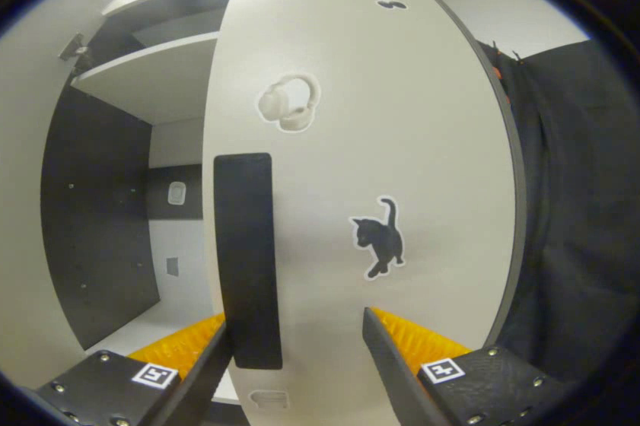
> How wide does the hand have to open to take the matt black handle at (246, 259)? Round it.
3 cm
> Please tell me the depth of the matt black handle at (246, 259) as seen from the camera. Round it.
12 cm
